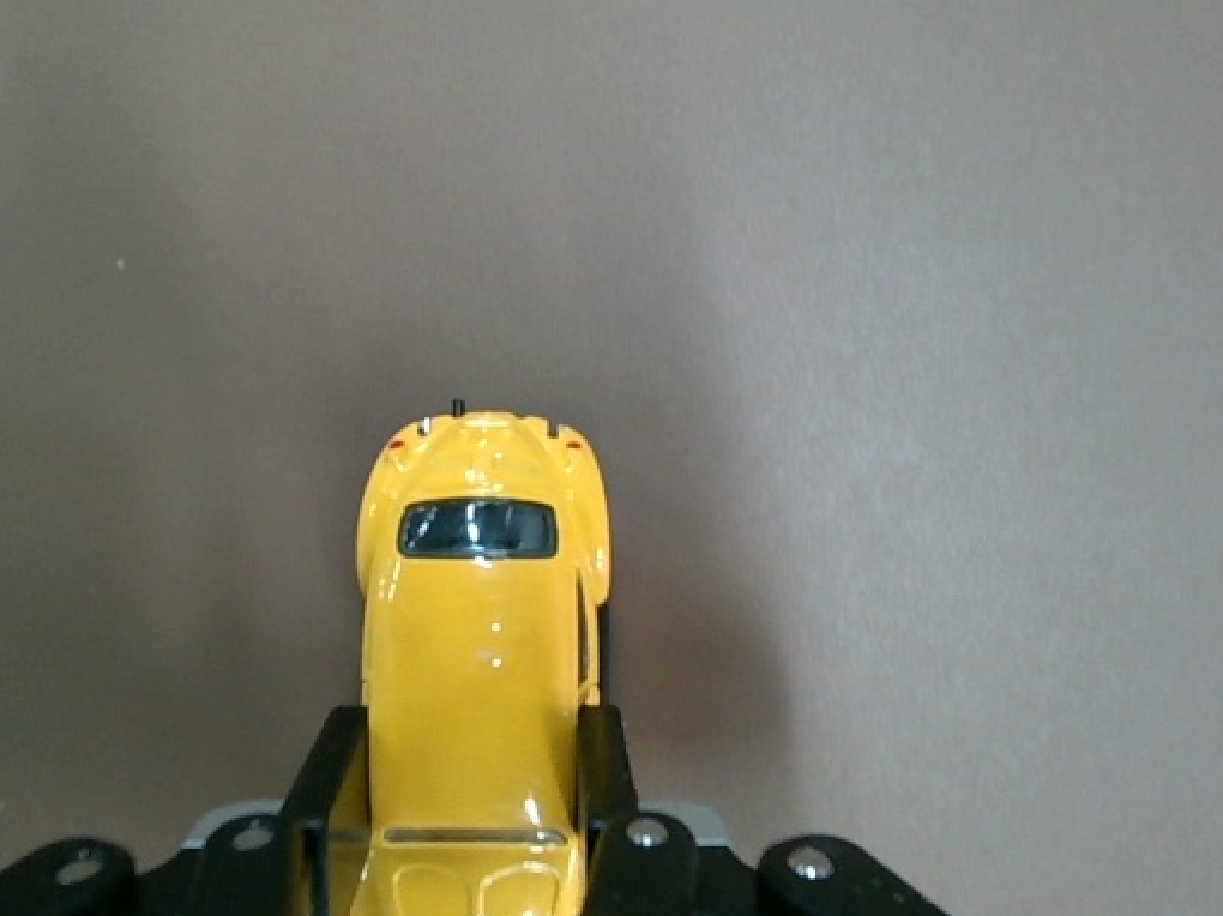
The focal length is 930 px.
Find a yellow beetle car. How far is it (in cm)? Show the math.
Location: (483, 521)
Opposite edges: (364, 685), (599, 691)
Span in the image = sqrt((599 - 364)**2 + (691 - 685)**2) = 235 px
Physical span ~ 3.9 cm
Depth = focal length * physical span / span in the image = 930 * 3.9 / 235 = 15.4 cm
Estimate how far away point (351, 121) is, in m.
0.192
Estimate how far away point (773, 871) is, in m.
0.107
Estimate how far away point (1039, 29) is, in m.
0.174
